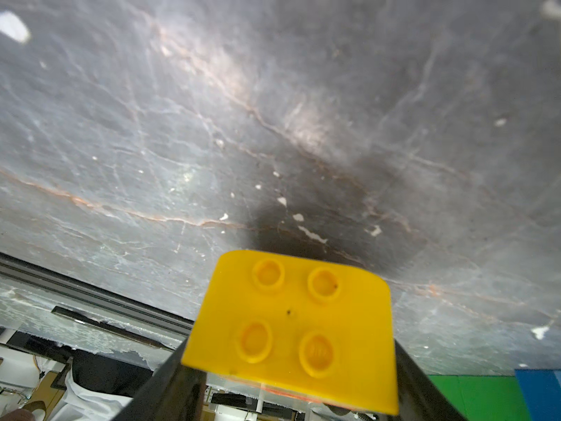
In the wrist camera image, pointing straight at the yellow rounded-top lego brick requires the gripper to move up.
